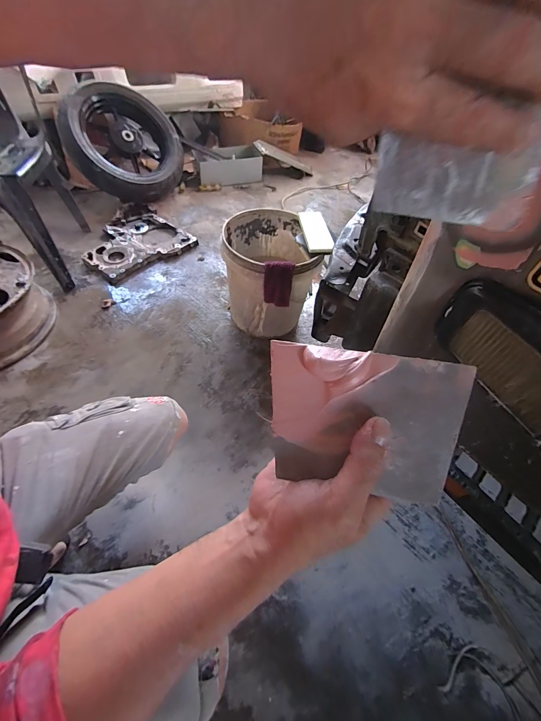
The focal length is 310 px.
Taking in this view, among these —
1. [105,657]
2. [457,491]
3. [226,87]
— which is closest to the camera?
[105,657]

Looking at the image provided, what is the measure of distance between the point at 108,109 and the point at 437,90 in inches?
75.90

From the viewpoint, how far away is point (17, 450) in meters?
0.48

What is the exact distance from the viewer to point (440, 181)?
20.1cm

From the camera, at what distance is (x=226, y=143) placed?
199.5 centimetres

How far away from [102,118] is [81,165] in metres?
0.29

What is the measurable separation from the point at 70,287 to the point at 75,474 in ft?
3.18

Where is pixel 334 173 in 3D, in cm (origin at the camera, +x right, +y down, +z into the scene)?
(43.5, -128.1, 210.3)

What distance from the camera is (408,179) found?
204mm

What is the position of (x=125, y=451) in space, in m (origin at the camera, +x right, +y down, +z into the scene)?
(-0.266, 0.167, 0.564)

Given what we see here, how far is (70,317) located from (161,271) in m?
0.38

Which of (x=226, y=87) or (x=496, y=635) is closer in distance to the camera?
(x=496, y=635)

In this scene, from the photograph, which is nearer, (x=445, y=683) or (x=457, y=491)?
(x=457, y=491)

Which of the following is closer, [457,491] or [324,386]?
[324,386]

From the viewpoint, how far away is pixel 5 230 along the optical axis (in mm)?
1452

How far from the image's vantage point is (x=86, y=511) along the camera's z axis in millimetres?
511

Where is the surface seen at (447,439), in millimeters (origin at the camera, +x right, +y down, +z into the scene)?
(124, 55, 215)

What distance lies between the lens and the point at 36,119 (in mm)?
1611

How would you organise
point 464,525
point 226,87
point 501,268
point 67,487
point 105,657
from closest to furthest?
point 105,657
point 501,268
point 67,487
point 464,525
point 226,87

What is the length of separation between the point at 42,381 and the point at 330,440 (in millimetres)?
1045

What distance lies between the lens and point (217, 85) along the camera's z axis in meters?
1.83

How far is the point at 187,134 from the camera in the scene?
2032 millimetres

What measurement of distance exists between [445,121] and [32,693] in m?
0.42
